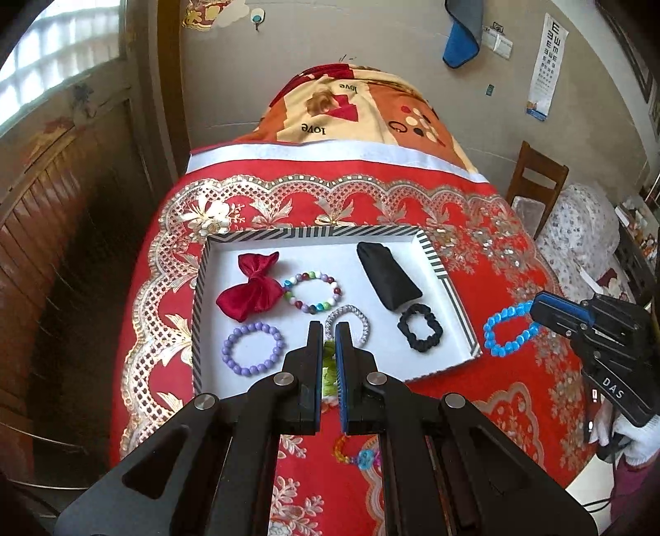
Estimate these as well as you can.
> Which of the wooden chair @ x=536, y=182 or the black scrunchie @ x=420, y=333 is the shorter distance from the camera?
The black scrunchie is closer.
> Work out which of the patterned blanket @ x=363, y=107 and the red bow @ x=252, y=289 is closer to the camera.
The red bow is closest.
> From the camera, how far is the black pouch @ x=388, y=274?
33 cm.
